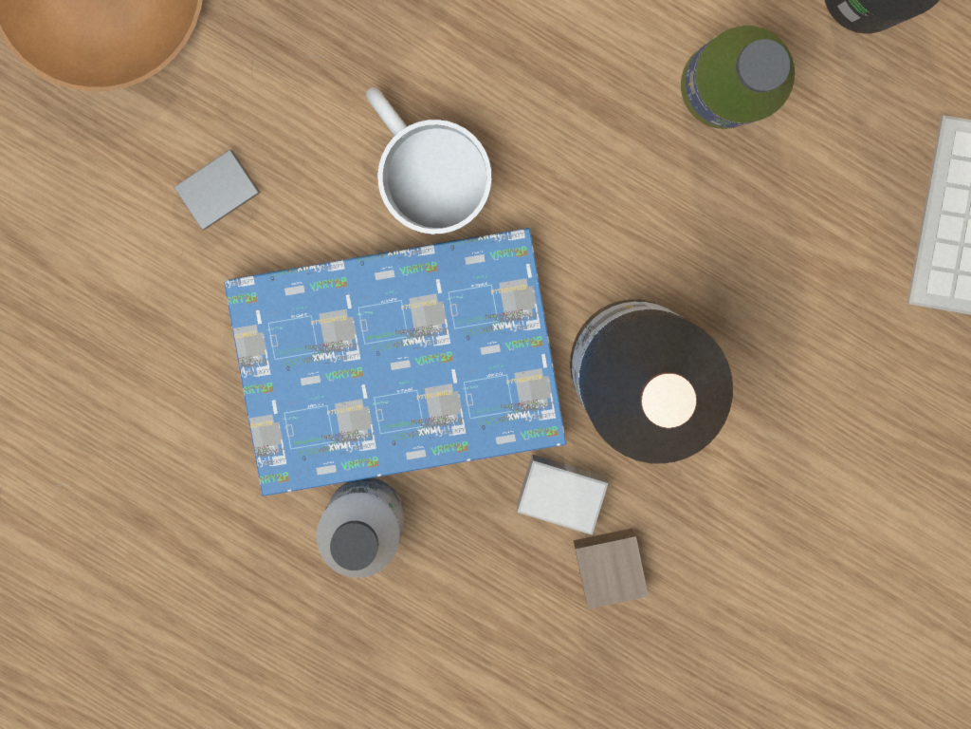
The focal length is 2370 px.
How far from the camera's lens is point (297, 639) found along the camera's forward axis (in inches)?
64.63

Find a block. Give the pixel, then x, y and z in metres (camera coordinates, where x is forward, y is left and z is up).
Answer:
[217,190], at (1.602, 0.181, 0.118)

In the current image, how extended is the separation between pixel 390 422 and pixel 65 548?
0.829ft

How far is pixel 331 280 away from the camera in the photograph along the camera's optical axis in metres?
1.563

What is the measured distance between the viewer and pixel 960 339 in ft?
5.341

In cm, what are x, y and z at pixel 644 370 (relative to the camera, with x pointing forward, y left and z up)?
(134.8, -9.0, -0.4)

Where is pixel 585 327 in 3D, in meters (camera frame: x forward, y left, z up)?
(1.583, -0.067, 0.024)

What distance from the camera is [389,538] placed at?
151.9 cm

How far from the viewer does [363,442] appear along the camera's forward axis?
5.152ft

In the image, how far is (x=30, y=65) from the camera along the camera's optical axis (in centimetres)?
158.1

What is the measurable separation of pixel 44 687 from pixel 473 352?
386 mm

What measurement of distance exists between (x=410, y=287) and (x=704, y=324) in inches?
8.31

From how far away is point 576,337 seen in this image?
1.622m

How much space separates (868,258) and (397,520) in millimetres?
372

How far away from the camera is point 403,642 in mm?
1642
